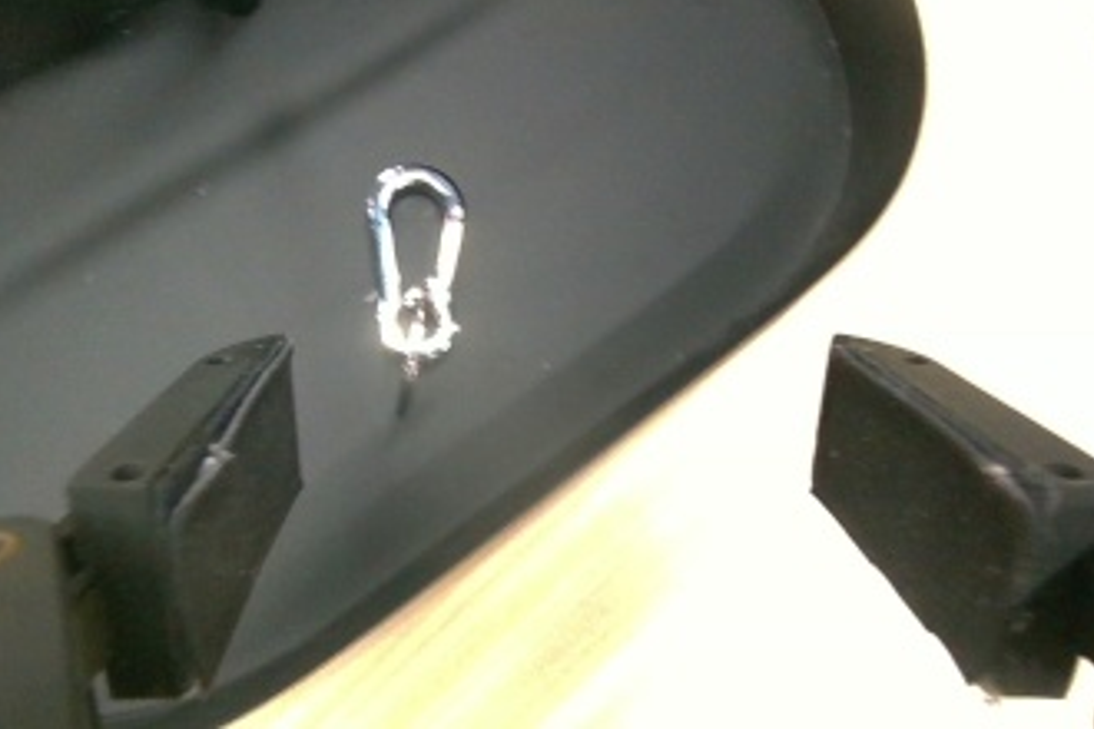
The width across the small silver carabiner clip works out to two centimetres.
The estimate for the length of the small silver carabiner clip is five centimetres.
